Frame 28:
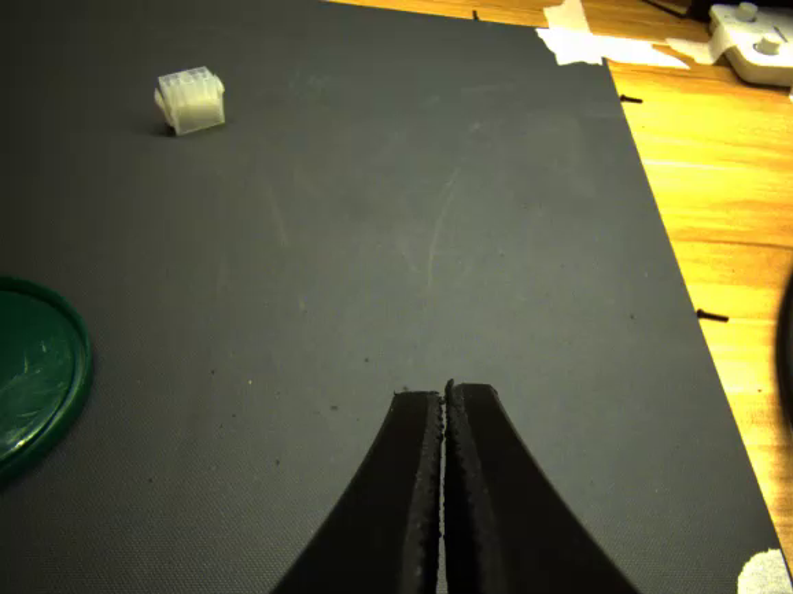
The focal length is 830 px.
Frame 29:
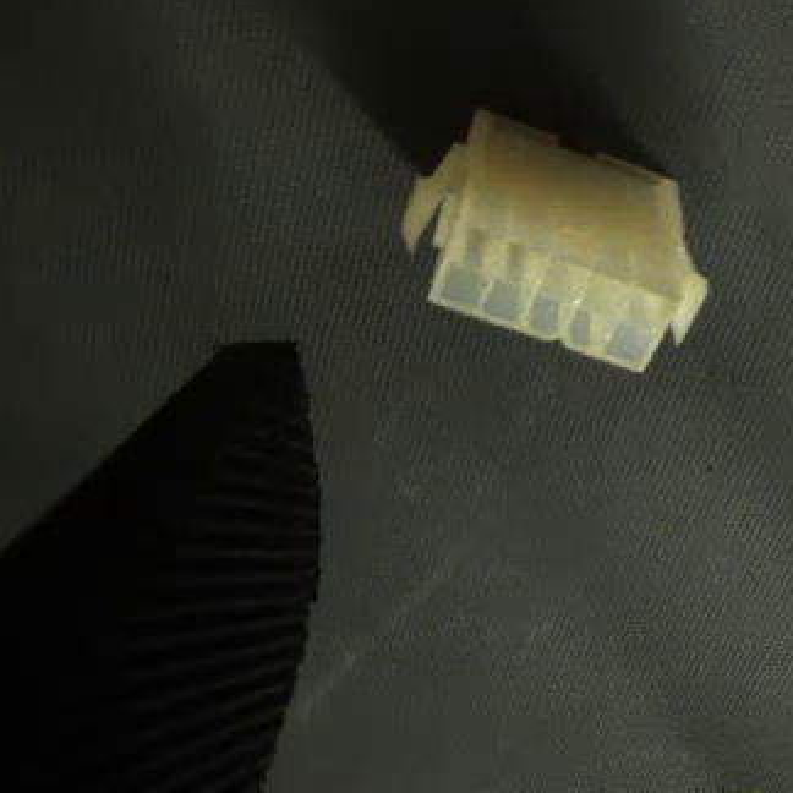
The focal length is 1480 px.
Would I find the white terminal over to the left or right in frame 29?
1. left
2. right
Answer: 2
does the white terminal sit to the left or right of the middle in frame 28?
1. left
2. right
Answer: 1
